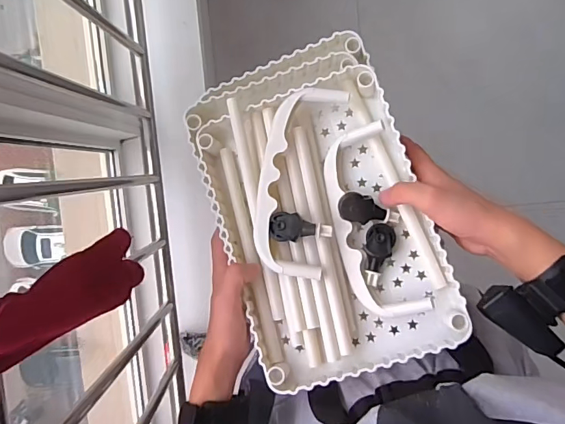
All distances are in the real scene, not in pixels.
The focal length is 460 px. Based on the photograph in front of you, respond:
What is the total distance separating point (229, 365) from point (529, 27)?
5.446 feet

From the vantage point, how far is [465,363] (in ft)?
1.424

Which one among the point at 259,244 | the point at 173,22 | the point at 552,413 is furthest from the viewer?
the point at 173,22

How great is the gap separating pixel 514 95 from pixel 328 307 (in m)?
1.526

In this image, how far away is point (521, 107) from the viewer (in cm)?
162.8

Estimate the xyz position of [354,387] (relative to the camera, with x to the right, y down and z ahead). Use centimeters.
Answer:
(7.3, 17.6, 45.9)

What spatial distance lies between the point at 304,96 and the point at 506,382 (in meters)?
0.309

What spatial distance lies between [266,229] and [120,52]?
2.325ft

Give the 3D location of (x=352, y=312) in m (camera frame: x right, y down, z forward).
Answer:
(0.070, 0.100, 0.454)

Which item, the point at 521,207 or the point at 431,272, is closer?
the point at 431,272

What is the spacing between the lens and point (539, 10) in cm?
155.4

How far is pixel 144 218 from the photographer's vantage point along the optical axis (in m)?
1.017

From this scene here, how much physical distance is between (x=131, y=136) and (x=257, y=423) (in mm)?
713

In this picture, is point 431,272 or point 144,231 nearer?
point 431,272

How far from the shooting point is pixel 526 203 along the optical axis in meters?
1.653

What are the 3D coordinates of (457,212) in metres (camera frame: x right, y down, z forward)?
(0.157, 0.001, 0.409)

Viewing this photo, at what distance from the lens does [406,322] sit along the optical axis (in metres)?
0.449

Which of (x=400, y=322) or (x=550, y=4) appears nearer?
(x=400, y=322)

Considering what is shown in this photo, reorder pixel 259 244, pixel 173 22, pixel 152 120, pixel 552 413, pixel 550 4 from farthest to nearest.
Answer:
1. pixel 550 4
2. pixel 173 22
3. pixel 152 120
4. pixel 259 244
5. pixel 552 413

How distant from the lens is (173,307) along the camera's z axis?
36.17 inches

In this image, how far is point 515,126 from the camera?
1643 millimetres

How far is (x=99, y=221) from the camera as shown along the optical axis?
3.266ft

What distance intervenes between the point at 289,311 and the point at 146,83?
62.7 cm
